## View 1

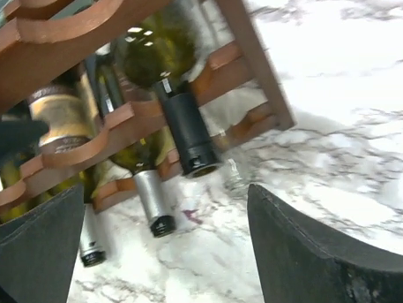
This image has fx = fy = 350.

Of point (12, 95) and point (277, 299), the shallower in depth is point (277, 299).
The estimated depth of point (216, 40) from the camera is 10 in.
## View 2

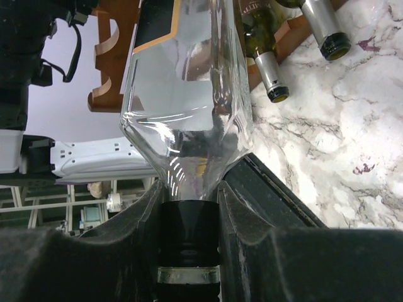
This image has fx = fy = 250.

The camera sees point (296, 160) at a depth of 14 in.
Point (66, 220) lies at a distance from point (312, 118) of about 107 in.
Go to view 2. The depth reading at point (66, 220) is 97 in.
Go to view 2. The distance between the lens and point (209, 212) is 5 in.
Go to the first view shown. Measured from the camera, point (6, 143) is 6 in away.
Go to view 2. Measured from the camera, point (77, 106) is 28 in away.
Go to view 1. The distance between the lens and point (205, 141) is 9 in.
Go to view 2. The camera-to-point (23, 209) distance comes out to 96 in.
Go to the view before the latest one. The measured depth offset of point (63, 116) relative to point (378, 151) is 3 in.
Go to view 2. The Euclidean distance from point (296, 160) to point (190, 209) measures 11 in.
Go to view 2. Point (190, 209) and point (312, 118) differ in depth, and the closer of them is point (190, 209).
